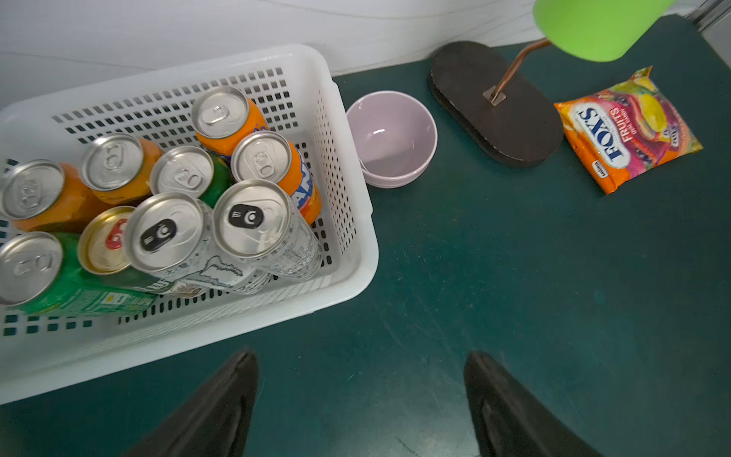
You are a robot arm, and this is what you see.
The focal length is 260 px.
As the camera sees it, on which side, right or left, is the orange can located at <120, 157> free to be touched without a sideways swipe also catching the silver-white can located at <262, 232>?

left

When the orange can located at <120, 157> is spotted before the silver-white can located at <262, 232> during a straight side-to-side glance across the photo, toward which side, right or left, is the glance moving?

right

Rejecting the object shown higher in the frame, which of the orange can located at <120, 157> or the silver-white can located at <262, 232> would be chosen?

the silver-white can

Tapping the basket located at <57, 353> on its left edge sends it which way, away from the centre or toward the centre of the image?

toward the centre

